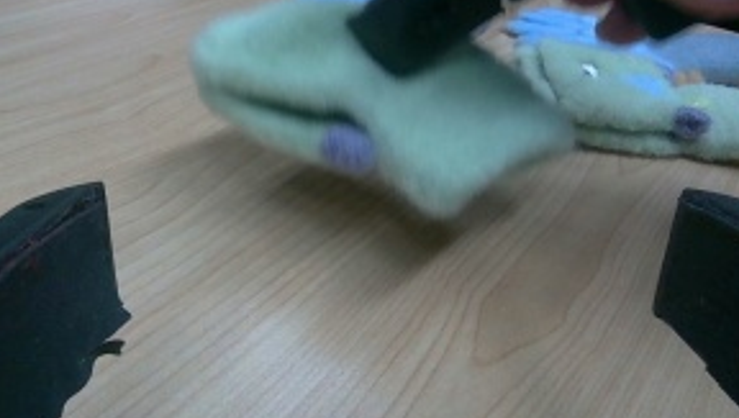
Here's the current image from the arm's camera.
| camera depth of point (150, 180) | 205 millimeters. |
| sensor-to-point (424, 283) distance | 180 millimeters. |
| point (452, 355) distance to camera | 159 millimeters. |
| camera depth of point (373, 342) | 159 millimeters. |
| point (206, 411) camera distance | 137 millimeters. |
